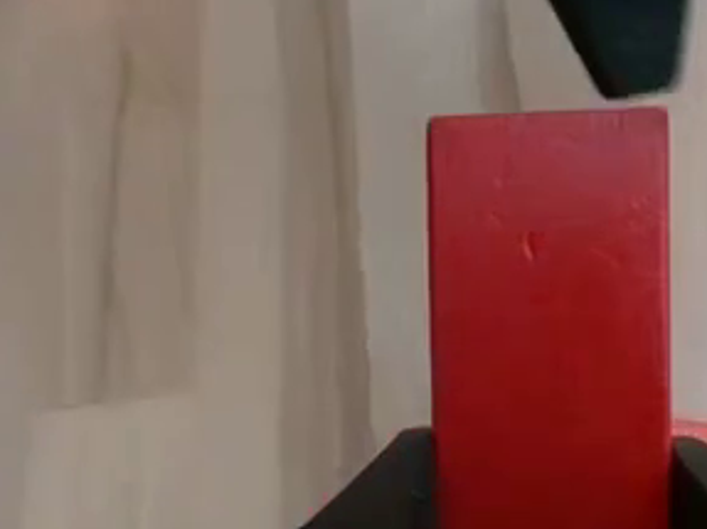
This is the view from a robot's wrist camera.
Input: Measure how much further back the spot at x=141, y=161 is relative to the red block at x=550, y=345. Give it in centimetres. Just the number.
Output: 15.2
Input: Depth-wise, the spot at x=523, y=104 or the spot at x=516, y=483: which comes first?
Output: spot at x=516, y=483
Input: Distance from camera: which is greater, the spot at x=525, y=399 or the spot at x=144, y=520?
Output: spot at x=144, y=520
